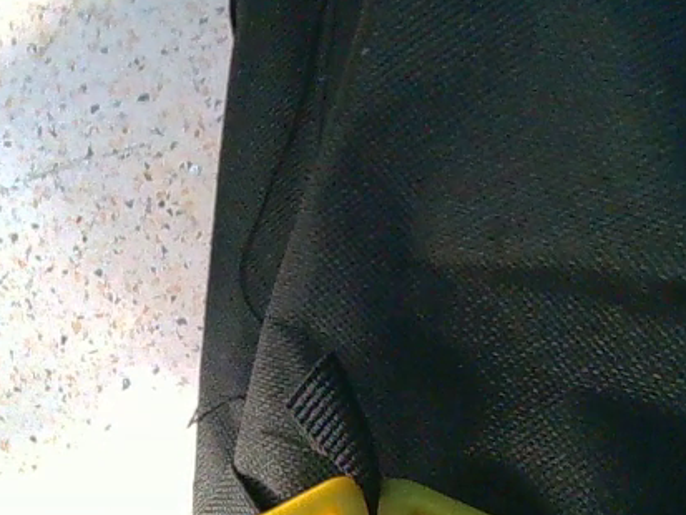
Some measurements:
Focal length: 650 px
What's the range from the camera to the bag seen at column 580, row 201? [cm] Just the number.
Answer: 9.4
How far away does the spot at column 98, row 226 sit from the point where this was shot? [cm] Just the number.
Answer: 22.5
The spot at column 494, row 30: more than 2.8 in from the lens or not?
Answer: yes
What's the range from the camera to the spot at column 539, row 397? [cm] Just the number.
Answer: 9.6
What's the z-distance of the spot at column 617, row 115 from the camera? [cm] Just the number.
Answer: 9.3
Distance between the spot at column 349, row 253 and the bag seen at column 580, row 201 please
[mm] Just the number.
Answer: 38
